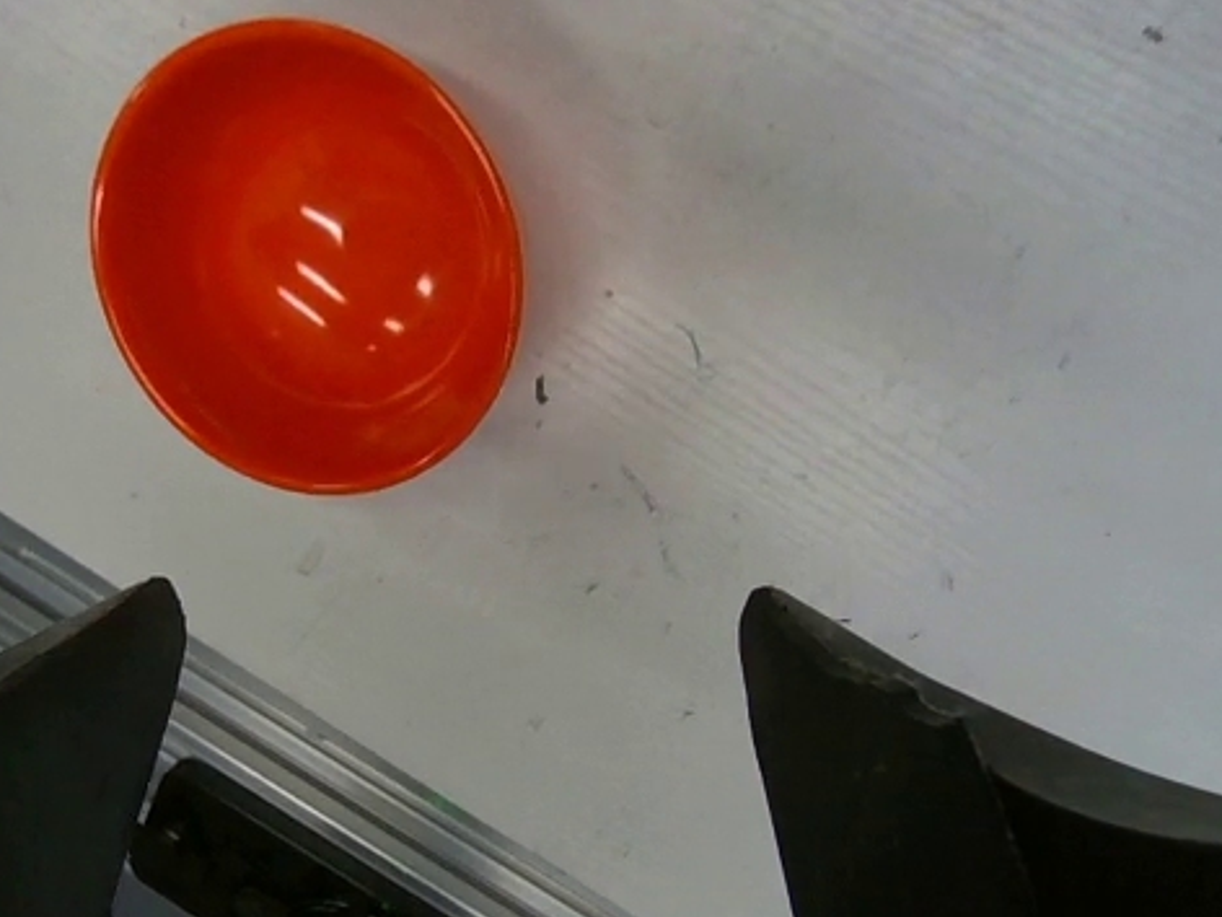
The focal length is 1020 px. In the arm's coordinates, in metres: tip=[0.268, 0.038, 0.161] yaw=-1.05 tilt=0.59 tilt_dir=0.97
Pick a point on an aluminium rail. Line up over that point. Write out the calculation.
Aluminium rail: at (449, 819)
Where the gripper would land: (631, 376)
Gap right in the image: about -0.060 m
Gap up in the image: about -0.171 m
Image right, in the arm's axes = (cos(yaw), sin(yaw)) = (cos(-1.05), sin(-1.05)) = (0.498, -0.867)
Image up, in the arm's axes = (-sin(yaw), cos(yaw)) = (0.867, 0.498)
Move = gap right * image right + gap up * image up = -0.060 * (0.498, -0.867) + (-0.171) * (0.867, 0.498) = (-0.178, -0.033) m
Target = tip + move = (0.268, 0.038) + (-0.178, -0.033) = (0.090, 0.005) m
Distance to move = sqrt((-0.178)^2 + (-0.033)^2) = 0.181 m
Already lined up (within 0.02 m)? 0.181 >= 0.02, so no
